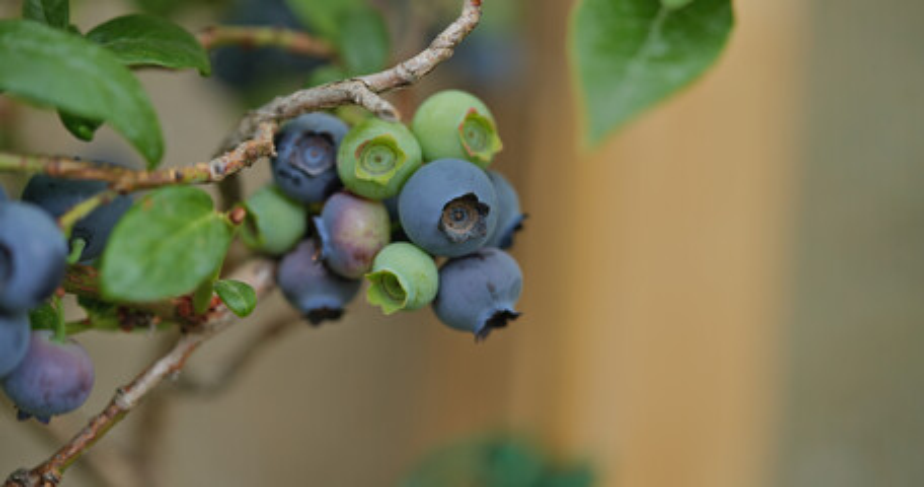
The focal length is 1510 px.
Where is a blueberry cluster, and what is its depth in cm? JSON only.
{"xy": [394, 216], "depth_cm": 22.4}
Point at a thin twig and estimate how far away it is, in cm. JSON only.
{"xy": [266, 39], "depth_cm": 28.7}
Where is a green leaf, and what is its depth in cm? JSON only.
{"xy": [165, 246], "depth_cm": 19.2}
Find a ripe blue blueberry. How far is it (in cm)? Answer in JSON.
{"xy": [73, 195], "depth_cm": 20.0}
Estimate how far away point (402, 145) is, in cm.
21.2
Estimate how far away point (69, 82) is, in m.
0.185
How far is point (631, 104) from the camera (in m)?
0.226
